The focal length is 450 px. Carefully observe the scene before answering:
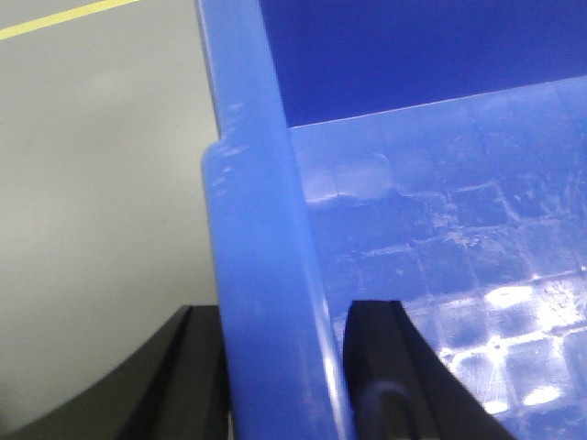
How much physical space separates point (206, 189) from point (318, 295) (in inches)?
1.29

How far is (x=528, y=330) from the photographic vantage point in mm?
252

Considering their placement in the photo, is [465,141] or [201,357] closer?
[201,357]

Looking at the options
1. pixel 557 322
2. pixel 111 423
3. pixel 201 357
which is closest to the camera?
pixel 111 423

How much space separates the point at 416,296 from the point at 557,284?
0.274ft

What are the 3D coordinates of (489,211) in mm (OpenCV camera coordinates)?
(124, 6, 273)

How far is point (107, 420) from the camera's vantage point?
6.7cm

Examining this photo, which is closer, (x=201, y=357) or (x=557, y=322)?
(x=201, y=357)

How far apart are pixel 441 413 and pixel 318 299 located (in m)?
0.027

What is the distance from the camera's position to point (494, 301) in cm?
25.3

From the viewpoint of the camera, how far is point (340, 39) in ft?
0.731

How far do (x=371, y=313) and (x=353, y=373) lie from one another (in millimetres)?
13

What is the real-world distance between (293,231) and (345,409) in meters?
0.033

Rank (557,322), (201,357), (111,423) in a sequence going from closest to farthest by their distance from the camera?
(111,423)
(201,357)
(557,322)

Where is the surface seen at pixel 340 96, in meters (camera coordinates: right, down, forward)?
(0.035, -0.062, 0.270)

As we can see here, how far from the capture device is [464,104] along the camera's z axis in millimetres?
296

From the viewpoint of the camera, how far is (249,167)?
0.097m

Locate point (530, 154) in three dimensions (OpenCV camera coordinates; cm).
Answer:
(15.7, -3.0, 28.8)

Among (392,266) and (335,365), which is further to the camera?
(392,266)

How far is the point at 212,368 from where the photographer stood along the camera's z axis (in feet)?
0.271

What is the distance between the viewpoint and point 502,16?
24.0cm

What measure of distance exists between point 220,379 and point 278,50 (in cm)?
16.9

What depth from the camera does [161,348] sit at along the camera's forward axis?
0.087 metres
